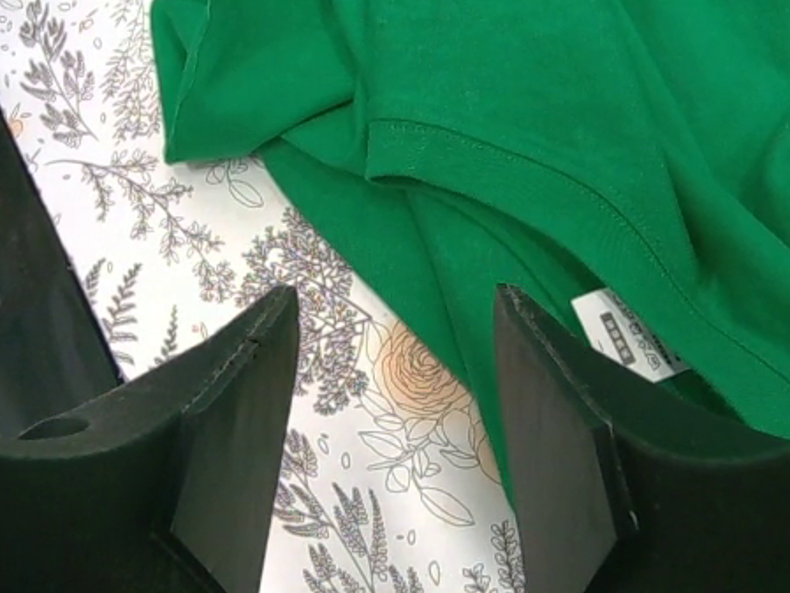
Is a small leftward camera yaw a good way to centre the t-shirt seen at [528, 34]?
no
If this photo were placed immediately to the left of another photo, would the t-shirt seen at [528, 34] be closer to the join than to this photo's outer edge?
yes
